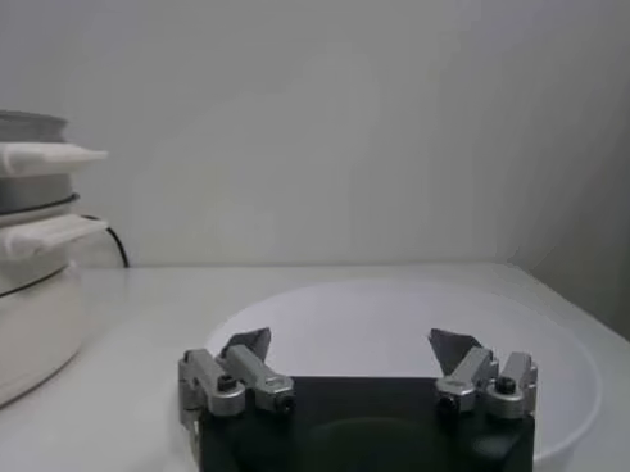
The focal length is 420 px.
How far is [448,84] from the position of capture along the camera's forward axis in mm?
620

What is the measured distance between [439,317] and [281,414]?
34.2 centimetres

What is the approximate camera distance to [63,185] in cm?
37.6

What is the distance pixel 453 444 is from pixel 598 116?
68.0cm

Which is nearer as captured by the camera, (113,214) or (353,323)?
(353,323)

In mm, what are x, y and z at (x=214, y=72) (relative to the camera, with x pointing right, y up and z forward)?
(-150, 246, 637)

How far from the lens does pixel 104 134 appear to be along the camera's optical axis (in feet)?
2.196

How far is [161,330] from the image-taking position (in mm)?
466

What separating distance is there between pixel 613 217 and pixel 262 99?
0.592 meters

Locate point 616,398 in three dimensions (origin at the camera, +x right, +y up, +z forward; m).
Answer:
(0.236, -0.127, 0.316)

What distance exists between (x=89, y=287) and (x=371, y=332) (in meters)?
0.426

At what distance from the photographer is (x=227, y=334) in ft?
1.255

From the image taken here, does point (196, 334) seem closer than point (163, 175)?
Yes

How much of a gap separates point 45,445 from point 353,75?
1.842ft

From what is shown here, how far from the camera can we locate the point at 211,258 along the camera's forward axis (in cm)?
70.1

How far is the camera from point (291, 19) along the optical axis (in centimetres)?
61.1

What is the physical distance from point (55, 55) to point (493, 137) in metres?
0.680

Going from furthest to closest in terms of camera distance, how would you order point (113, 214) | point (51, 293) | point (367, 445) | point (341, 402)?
point (113, 214)
point (51, 293)
point (341, 402)
point (367, 445)

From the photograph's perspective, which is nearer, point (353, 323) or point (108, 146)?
point (353, 323)

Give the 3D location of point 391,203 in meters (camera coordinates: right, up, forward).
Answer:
(0.123, 0.052, 0.666)

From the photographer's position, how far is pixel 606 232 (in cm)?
66.5

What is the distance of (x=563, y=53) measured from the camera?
60.4 cm

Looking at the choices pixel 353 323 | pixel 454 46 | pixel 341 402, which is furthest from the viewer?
pixel 454 46
